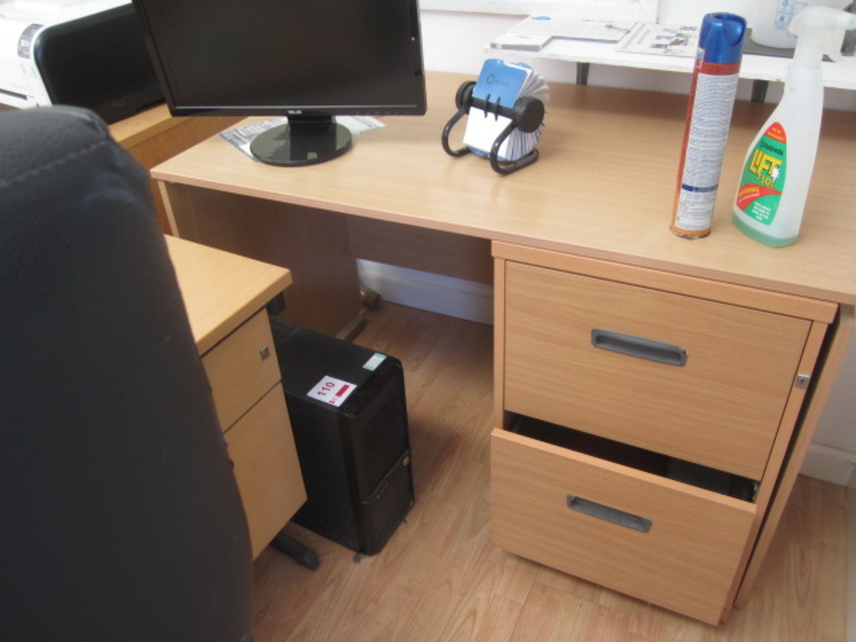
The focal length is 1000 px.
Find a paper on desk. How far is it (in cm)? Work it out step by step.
Location: (263, 126)
Opposite edges: (220, 134), (379, 121)
Apparent span = sqrt((379 - 220)**2 + (134 - 121)**2) = 160 px
Physical span ~ 28.8 cm
Distance = focal length * physical span / apparent span = 1000 * 28.8 / 160 = 180.0 cm
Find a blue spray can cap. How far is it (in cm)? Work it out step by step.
Location: (722, 38)
Opposite edges: (720, 63), (725, 14)
Apparent span = sqrt((725 - 720)**2 + (63 - 14)**2) = 49 px
Physical span ~ 6.2 cm
Distance = focal length * physical span / apparent span = 1000 * 6.2 / 49 = 126.5 cm
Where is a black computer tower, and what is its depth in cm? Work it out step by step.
Location: (347, 436)
Opposite edges: (319, 333), (376, 552)
Apparent span = sqrt((376 - 319)**2 + (552 - 333)**2) = 226 px
Physical span ~ 39.6 cm
Distance = focal length * physical span / apparent span = 1000 * 39.6 / 226 = 175.2 cm
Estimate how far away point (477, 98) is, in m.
1.60
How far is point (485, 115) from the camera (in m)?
1.59
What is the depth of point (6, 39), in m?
1.76
